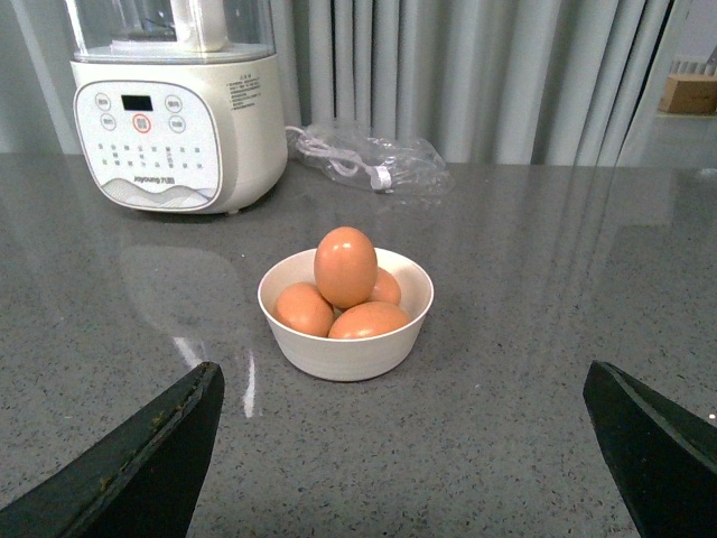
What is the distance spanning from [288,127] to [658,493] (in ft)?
2.264

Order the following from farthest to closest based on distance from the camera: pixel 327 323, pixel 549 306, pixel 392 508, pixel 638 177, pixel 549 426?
pixel 638 177, pixel 549 306, pixel 327 323, pixel 549 426, pixel 392 508

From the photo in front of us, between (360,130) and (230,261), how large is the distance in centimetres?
34.6

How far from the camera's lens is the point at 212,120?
16.98 inches

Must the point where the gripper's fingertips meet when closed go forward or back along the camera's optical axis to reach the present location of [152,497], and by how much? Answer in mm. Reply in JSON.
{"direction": "back", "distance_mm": 28}

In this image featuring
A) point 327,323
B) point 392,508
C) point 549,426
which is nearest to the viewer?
point 392,508

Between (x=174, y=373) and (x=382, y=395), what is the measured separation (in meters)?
0.139

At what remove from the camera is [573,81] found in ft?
2.143

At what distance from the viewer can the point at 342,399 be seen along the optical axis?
278mm

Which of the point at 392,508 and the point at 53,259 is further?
the point at 53,259

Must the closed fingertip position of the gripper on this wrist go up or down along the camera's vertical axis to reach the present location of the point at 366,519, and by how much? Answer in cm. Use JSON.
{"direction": "down", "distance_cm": 9.5}

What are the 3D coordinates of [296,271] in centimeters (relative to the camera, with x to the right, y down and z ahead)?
(-4.7, -0.2, 33.6)

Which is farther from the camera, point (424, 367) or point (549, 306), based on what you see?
point (549, 306)

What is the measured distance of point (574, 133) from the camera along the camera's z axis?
2.263ft

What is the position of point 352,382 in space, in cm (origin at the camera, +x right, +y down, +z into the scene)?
(-0.5, 7.0, 29.0)

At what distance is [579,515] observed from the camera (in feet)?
0.701

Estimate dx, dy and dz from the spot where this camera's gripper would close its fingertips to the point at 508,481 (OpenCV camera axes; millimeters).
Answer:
(69, 84, 128)

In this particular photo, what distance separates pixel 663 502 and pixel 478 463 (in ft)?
0.563

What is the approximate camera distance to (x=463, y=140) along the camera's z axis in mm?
709

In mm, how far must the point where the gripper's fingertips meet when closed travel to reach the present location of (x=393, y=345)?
173

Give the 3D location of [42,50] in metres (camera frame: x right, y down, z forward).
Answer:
(-0.476, -0.335, 0.663)

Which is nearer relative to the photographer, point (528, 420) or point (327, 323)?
point (528, 420)

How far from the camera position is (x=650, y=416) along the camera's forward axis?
0.080 m

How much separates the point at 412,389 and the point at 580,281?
0.214m

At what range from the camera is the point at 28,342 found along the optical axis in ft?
1.059

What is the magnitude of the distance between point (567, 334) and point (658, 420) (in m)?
0.278

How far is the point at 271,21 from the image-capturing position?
0.604m
